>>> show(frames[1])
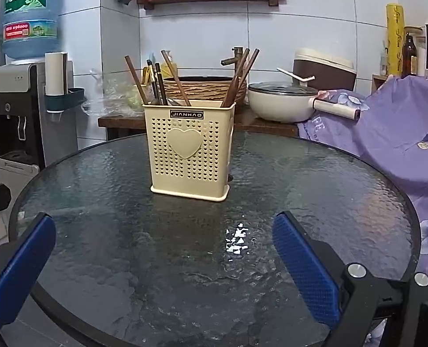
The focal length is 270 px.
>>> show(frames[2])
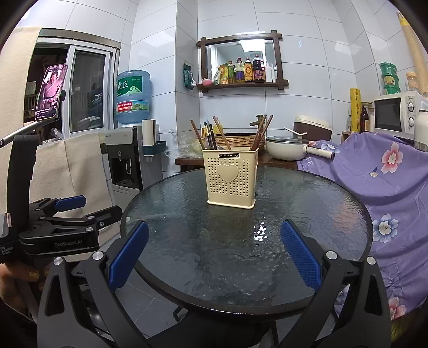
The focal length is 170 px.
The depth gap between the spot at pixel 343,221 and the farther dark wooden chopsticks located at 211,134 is 16.8 cm.
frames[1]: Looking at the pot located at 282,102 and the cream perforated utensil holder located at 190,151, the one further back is the pot.
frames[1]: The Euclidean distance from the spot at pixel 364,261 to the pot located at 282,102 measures 71.6 cm.
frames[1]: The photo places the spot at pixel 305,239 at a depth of 10.6 cm.
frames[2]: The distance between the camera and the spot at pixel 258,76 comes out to 108.7 cm.
